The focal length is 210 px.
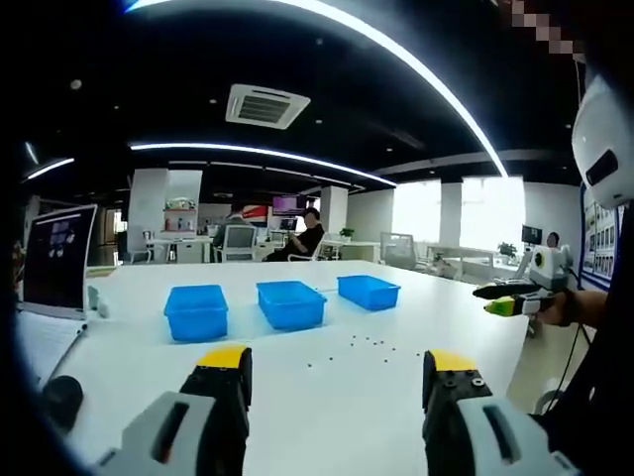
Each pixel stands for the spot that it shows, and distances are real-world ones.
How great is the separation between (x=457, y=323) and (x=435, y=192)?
16.332ft

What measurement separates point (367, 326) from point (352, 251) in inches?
187.41

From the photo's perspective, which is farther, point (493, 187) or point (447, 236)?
point (447, 236)

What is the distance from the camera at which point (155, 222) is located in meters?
3.025

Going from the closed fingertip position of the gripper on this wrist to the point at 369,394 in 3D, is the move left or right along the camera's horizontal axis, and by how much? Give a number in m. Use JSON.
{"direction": "right", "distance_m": 0.050}

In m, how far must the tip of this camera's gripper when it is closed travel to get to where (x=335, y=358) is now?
0.202

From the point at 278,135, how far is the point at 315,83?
146.7cm

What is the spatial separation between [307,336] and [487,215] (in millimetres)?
4851

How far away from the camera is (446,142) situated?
107.62 inches

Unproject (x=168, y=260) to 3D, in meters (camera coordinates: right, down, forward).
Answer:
(-2.701, 0.061, 2.676)

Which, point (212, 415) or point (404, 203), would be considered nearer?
point (212, 415)

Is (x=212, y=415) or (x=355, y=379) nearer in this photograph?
(x=212, y=415)

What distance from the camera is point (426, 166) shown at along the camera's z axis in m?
3.773

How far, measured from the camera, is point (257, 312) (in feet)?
1.454

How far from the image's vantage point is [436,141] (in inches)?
109.44

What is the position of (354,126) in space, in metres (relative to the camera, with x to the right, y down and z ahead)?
(0.342, -1.974, 2.703)

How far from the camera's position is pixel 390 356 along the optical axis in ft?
0.990

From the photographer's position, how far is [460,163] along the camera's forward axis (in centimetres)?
314.8

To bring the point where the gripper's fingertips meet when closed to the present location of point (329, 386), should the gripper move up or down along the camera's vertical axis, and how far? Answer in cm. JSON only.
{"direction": "down", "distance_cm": 11.5}

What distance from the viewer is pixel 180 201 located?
10.162ft

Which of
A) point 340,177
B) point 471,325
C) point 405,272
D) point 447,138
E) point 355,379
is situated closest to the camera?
point 355,379

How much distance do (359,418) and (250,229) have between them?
9.153 feet

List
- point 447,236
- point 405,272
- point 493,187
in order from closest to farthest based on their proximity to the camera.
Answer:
point 405,272
point 493,187
point 447,236

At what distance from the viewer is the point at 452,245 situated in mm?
4305

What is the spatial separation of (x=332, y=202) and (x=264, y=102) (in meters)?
3.682

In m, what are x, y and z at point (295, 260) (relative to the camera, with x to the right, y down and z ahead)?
(-0.447, 0.047, 2.568)

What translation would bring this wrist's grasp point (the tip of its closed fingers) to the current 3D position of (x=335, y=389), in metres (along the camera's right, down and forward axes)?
(0.007, 0.116, 0.099)
